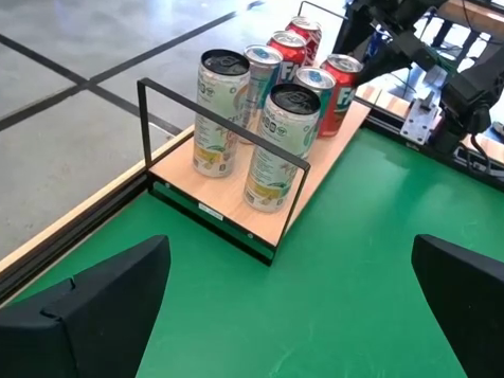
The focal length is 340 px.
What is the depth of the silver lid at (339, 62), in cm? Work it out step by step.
Actual size ≈ 5.3 cm
Edge pixels: (327, 59), (361, 67)
Size in the image = √((361 - 327)² + (67 - 59)²) = 35 px
Depth = focal length × actual size / size in the image = 340 × 5.3 / 35 = 51.5 cm
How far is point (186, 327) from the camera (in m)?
0.380
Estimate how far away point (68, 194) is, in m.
1.593
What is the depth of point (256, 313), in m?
0.406
